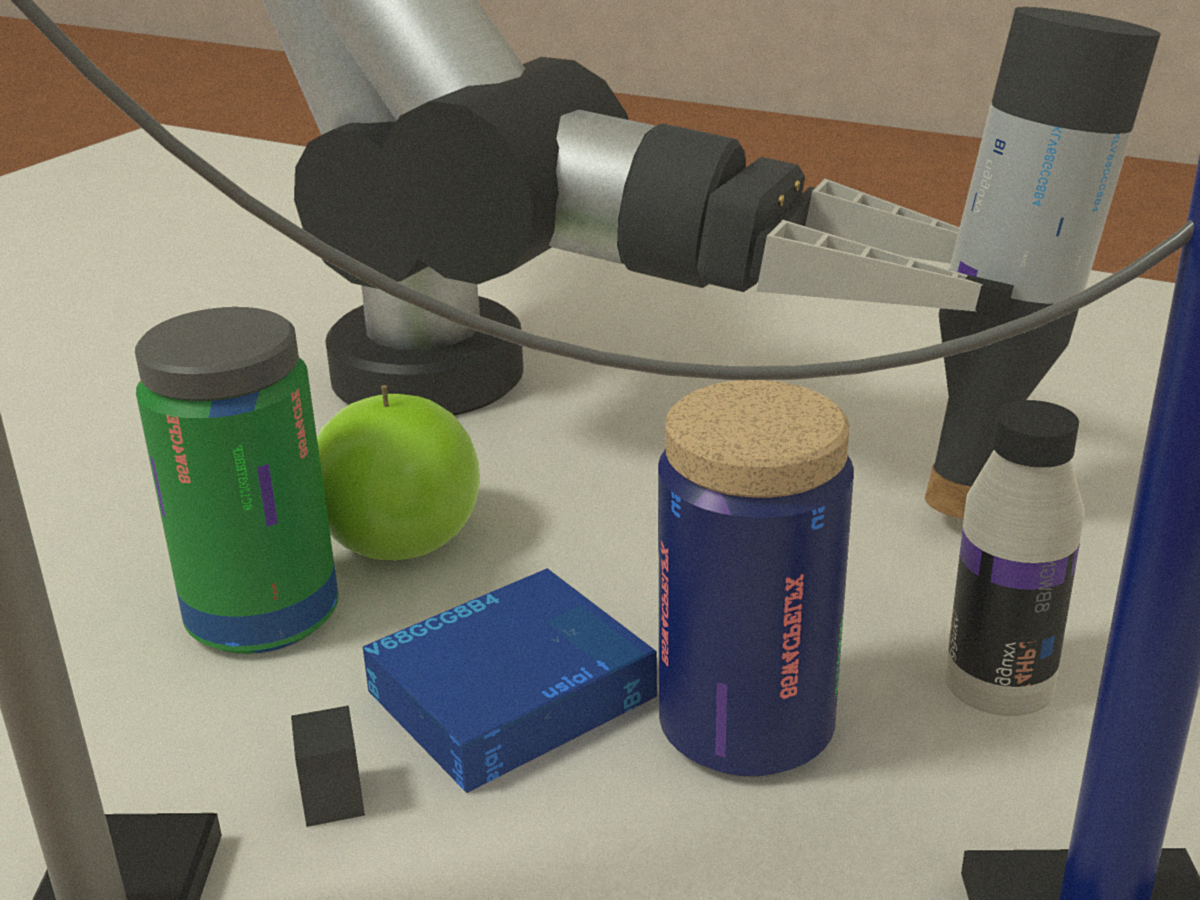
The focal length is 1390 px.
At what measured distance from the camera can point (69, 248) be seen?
1.068 meters

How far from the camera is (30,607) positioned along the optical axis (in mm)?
392

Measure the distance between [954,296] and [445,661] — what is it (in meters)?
0.267

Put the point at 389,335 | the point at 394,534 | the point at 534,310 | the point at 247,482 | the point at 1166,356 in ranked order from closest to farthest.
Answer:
1. the point at 1166,356
2. the point at 247,482
3. the point at 394,534
4. the point at 389,335
5. the point at 534,310

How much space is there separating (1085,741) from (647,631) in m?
0.187

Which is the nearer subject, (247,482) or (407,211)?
(247,482)

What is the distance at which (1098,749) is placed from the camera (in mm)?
416

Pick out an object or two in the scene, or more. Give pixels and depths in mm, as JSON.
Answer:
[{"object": "bottle", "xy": [1017, 563], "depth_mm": 528}, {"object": "block", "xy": [327, 765], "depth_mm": 505}]

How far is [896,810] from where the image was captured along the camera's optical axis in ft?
1.695

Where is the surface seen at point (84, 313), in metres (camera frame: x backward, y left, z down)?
(-0.954, 0.354, -0.094)

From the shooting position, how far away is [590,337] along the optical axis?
899 millimetres

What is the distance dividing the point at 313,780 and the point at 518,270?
0.560 metres

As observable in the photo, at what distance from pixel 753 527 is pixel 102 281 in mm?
689

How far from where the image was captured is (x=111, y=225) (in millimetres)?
1112

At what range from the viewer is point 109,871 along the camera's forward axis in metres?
0.445

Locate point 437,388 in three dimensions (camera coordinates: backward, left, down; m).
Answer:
(-0.790, 0.092, -0.035)

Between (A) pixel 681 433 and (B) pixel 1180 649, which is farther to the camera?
(A) pixel 681 433

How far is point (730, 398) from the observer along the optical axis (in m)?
0.506
